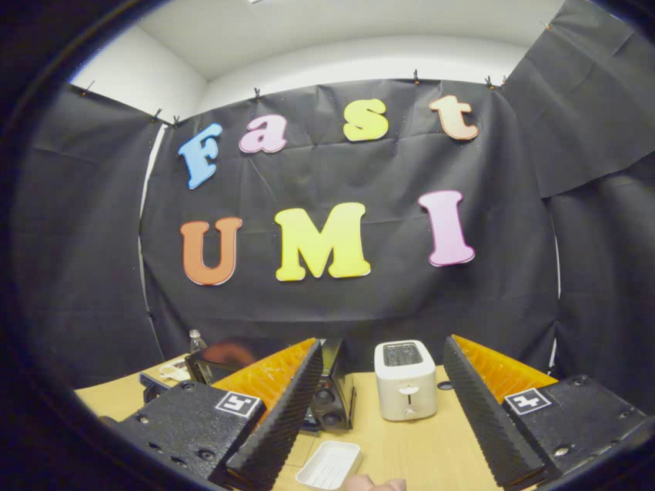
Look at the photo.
- Taking depth into account, what's the distance between pixel (279,198) and pixel (274,108)? Answer in centimeters. Answer in a sentence.
- A string stretched from pixel (279,198) to pixel (274,108) would measure 56.4 centimeters.
- How far into the scene is pixel (466,212), counting from the camera? Answer in centimeters. Tell me briefly.
- The range from the camera to pixel (466,212) is 79.0 centimeters.
- Which is at less depth: pixel (427,272) or pixel (393,359)? Answer in a sentence.
- Between pixel (393,359) and pixel (427,272), the nearer to the camera turns out to be pixel (393,359).
- Estimate the distance between the camera and pixel (345,269). Answer in centimeters. Tell me briefly.
- The depth of pixel (345,269) is 87.3 centimeters.
- Give the depth of pixel (274,108) relative to the camera. Answer in centimeters. Tell me briefly.
- The range from the camera to pixel (274,108) is 103.1 centimeters.
